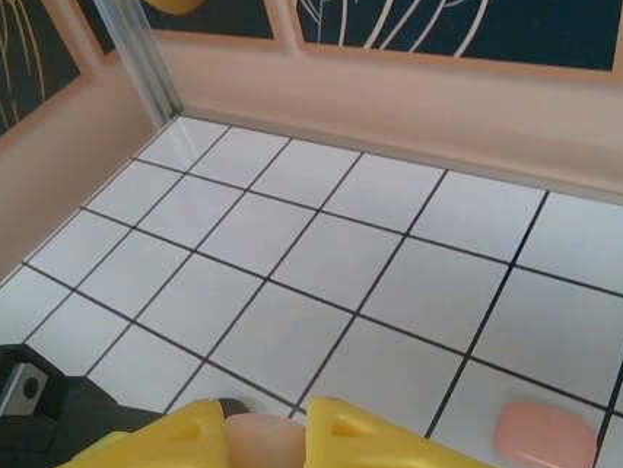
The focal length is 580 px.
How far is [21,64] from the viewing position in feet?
2.195

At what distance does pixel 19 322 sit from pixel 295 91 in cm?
41.7

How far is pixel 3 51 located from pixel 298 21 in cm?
35.2

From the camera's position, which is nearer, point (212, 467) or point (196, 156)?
point (212, 467)

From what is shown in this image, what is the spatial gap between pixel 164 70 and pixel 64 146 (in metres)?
0.184

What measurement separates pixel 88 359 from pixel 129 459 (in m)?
0.520

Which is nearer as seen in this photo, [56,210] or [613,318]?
[613,318]

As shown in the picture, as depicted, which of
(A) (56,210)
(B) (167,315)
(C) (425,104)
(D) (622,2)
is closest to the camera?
(D) (622,2)

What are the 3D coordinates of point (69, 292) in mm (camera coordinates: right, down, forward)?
(-267, 65, 614)

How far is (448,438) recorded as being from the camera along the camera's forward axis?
1.398ft

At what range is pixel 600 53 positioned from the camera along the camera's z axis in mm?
485

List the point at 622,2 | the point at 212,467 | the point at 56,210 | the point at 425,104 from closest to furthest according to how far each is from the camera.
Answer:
1. the point at 212,467
2. the point at 622,2
3. the point at 425,104
4. the point at 56,210

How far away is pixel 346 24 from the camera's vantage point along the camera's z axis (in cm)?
59.7

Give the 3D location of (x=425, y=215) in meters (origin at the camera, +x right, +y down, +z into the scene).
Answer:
(0.111, -0.019, 0.581)

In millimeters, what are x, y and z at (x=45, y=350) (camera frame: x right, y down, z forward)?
(-269, 119, 562)

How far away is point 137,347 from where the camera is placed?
541mm

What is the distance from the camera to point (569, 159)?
572 millimetres

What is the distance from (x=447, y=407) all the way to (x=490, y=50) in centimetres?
31.6

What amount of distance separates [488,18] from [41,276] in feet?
1.766

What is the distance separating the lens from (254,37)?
682 millimetres

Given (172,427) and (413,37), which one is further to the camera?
(413,37)

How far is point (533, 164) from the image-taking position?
596mm

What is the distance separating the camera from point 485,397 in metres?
0.442
